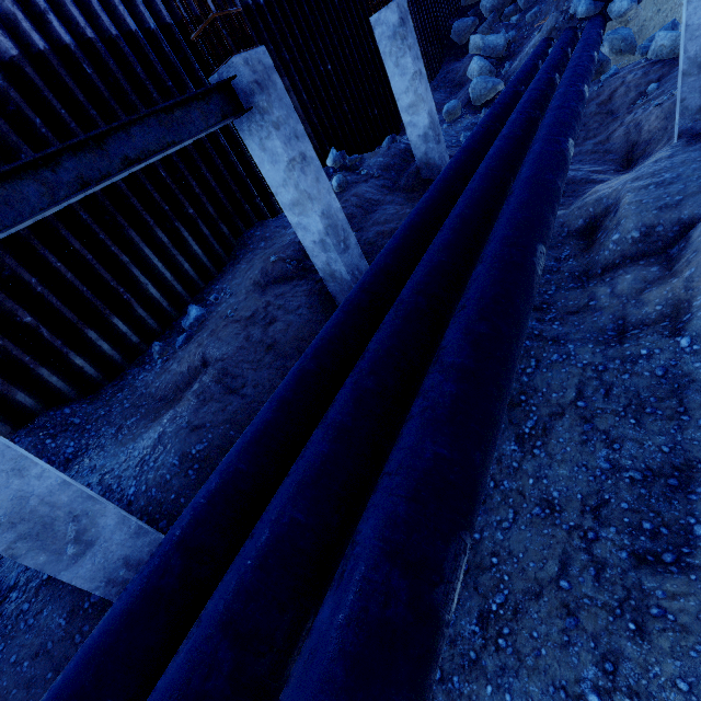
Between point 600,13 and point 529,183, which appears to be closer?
point 529,183

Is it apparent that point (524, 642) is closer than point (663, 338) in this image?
Yes

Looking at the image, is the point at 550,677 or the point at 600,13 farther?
the point at 600,13

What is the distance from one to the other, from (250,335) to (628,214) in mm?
6568

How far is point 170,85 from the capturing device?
796 centimetres

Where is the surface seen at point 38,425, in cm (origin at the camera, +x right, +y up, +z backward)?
(-538, -129, -605)

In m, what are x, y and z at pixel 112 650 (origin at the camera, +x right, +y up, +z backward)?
(-1.55, -1.95, -2.28)

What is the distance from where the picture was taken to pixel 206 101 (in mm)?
4246

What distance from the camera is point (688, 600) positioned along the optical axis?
2.54 metres

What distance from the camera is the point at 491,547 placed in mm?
3732

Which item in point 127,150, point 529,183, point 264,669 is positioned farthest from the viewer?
point 529,183

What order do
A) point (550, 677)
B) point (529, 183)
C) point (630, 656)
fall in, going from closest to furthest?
point (630, 656), point (550, 677), point (529, 183)

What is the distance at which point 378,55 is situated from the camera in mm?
14539

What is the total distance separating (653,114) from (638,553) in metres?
10.3

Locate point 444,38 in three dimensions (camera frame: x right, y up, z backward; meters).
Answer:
(5.19, 17.28, -19.44)

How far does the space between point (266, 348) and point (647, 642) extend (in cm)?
561

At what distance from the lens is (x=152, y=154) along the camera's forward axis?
3775 mm

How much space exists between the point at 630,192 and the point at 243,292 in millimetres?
7361

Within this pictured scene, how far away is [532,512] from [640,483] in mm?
1021

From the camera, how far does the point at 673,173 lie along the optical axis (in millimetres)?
5820

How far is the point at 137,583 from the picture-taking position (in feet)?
8.37

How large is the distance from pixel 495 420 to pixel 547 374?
2475mm

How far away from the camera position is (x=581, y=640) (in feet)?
9.05
